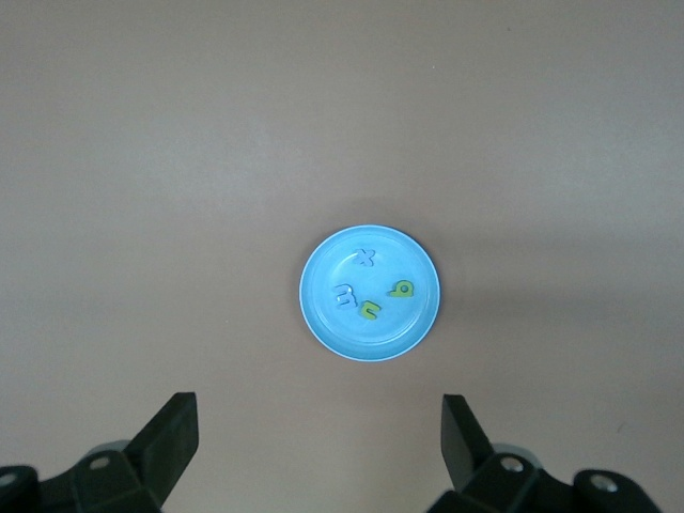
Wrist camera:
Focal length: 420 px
the depth at the blue plate?
Answer: 61.0 centimetres
Is the blue plate more than 40 centimetres in width? Return a boolean.
Answer: false
